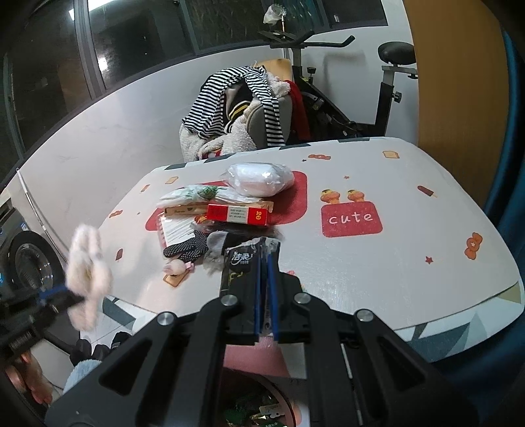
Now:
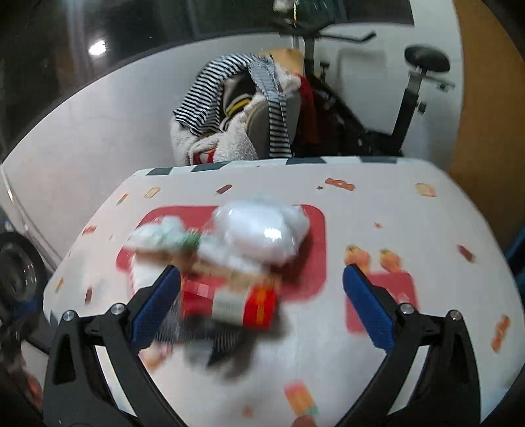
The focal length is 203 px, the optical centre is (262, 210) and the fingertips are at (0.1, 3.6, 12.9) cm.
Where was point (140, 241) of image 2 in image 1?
[172, 198]
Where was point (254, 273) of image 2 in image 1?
[255, 202]
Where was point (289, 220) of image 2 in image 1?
[276, 168]
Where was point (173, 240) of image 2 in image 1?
[198, 191]
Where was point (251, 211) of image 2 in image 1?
[252, 166]
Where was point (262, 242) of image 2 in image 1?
[260, 179]
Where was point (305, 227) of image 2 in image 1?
[290, 177]
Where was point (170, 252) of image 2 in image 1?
[195, 200]
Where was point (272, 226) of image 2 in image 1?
[266, 171]
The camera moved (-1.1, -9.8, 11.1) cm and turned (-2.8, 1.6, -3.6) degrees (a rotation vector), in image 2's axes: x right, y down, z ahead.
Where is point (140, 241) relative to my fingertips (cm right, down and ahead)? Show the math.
Same point in image 1: (172, 198)
Lens distortion: too large to triangulate
Depth by eye: about 25.6 cm
Right of the camera: about -17.9 cm
Down from the camera: about 4.6 cm
From the fingertips = (right, down, depth) - fingertips = (-17.9, 4.6, 25.6) - (0.1, 3.6, 12.9) = (-18.0, 1.0, 12.7) cm
Is that point where the fingertips would close? no
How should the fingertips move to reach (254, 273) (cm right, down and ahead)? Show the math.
Same point in image 1: (255, 202)
Lens distortion: small
Without the rotation = (255, 202) rotated by (2.8, -1.6, 3.6) degrees = (250, 191)
Shift in y = 191 - 273 = -82 px
Pixels from centre = 191 - 210 = -19 px
Depth = (focal length * move down - pixels from centre * move ahead) / shift = (203 * (-9.8) - (-19) * 11.1) / (-82) = (-1989.4 - (-210.9)) / (-82) = -1778.5 / (-82) = 21.7 cm
Right of the camera: about -0.9 cm
Down from the camera: about 7.0 cm
From the fingertips = (right, down, depth) - fingertips = (-0.9, 7.0, 21.7) - (0.1, 3.6, 12.9) = (-1.0, 3.4, 8.8) cm
Is that point where the fingertips would close? no
